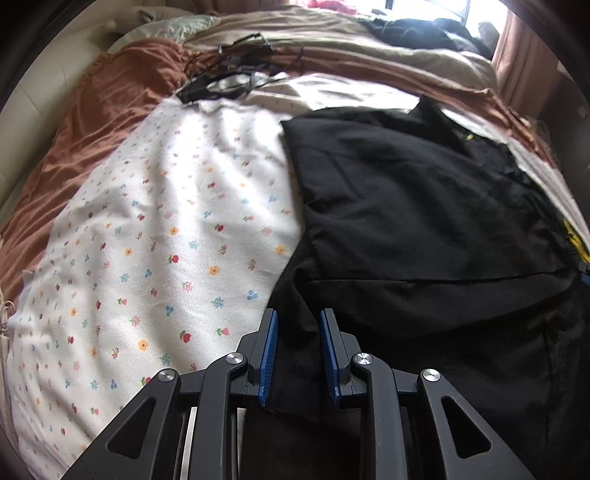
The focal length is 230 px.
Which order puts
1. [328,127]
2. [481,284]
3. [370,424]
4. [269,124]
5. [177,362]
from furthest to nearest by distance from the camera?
[269,124] > [328,127] > [481,284] > [177,362] > [370,424]

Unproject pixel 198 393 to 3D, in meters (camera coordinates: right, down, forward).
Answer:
(-0.033, 0.046, 0.061)

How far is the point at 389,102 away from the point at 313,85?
0.149 metres

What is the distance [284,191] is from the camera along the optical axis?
0.199m

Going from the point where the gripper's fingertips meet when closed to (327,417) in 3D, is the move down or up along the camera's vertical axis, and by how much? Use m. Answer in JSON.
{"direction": "down", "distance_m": 0.042}

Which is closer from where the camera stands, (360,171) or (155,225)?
(155,225)

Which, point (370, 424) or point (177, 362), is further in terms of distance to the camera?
point (177, 362)

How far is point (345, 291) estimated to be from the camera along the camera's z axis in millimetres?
129

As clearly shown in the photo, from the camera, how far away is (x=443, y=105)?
0.370 metres

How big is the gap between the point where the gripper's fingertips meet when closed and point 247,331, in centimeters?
3.1

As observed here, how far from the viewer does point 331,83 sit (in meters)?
0.353

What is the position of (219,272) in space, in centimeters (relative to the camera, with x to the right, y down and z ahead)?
(-5.3, 1.1, 15.2)

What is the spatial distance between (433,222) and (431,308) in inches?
3.10

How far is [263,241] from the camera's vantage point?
0.550 feet

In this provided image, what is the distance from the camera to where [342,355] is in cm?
7.8

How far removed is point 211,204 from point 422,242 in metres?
0.177

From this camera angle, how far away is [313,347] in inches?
4.41

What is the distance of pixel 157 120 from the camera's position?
276mm

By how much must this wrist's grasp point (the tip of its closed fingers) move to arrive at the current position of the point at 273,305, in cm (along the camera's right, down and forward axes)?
(-1.3, -0.6, 0.0)

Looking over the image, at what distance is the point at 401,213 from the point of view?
168 mm

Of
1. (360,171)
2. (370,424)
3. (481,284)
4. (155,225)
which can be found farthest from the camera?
(360,171)

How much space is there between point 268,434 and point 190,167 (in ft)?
0.791

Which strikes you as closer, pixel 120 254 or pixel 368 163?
pixel 120 254

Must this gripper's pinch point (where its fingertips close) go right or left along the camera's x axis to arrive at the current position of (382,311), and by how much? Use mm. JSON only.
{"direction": "right", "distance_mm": 52}

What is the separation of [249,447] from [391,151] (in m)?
0.274

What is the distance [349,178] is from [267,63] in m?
0.468

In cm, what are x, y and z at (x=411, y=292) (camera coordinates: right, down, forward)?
(7.5, 2.3, 13.1)
